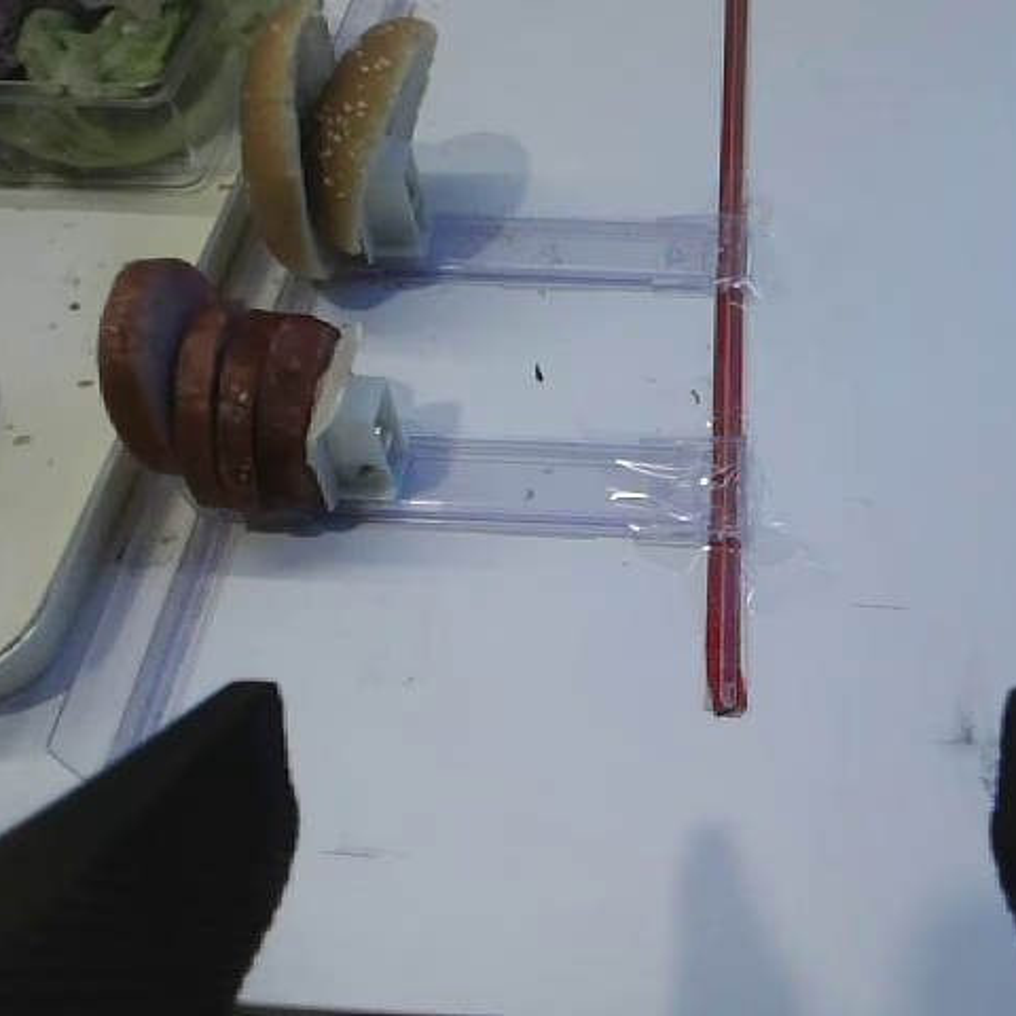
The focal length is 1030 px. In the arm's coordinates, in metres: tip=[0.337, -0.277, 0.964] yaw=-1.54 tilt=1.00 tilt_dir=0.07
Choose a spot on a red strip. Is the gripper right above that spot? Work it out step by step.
Red strip: at (731, 318)
Going straight down, the gripper lands at: (675, 998)
Gap right in the image ≈ 0.024 m
Gap up in the image ≈ 0.222 m
Image right, in the arm's axes = (cos(yaw), sin(yaw)) = (cos(-1.54), sin(-1.54)) = (0.031, -1.000)
Image up, in the arm's axes = (-sin(yaw), cos(yaw)) = (1.000, 0.031)
Move = gap right * image right + gap up * image up = 0.024 * (0.031, -1.000) + 0.222 * (1.000, 0.031) = (0.223, -0.017) m
New position = tip + move = (0.337, -0.277) + (0.223, -0.017) = (0.560, -0.294) m
Length of the move = sqrt(0.223^2 + (-0.017)^2) = 0.224 m
Lined up (within 0.02 m)? 0.224 >= 0.02, so no
